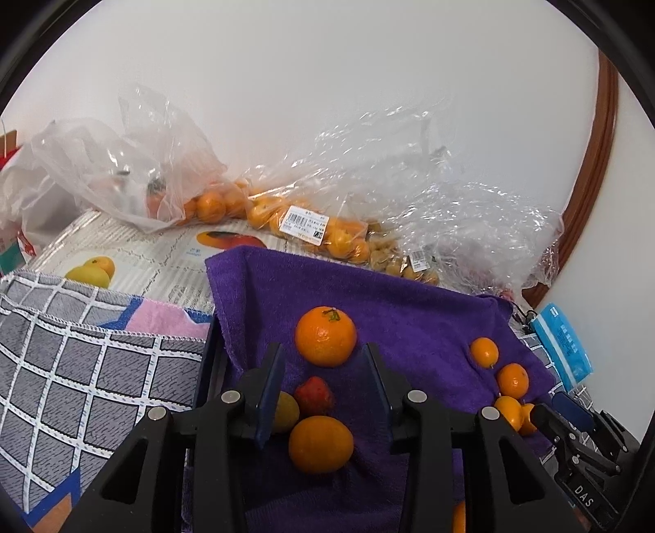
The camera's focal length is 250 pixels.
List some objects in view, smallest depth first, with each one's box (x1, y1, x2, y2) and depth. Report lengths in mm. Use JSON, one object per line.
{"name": "orange fruit", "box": [288, 416, 354, 474], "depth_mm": 105}
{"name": "green-brown round fruit", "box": [272, 392, 300, 433], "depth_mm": 123}
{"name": "red fruit", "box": [294, 376, 335, 416], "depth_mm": 132}
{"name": "orange fruit", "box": [494, 396, 524, 431], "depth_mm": 160}
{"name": "orange fruit", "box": [295, 306, 357, 367], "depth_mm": 161}
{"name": "orange fruit", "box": [496, 363, 529, 399], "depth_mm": 190}
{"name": "orange fruit", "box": [470, 337, 499, 369], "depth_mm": 217}
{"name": "purple towel", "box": [206, 246, 554, 533], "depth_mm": 245}
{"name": "orange fruit", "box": [176, 198, 196, 226], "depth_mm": 264}
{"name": "orange fruit", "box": [196, 189, 226, 224], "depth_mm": 279}
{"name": "orange fruit", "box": [326, 228, 356, 259], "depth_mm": 300}
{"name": "orange fruit", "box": [269, 206, 289, 238], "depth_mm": 305}
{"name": "orange fruit", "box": [247, 196, 283, 229], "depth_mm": 306}
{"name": "orange fruit", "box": [221, 184, 247, 218], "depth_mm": 308}
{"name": "orange fruit", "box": [348, 238, 370, 264], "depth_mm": 318}

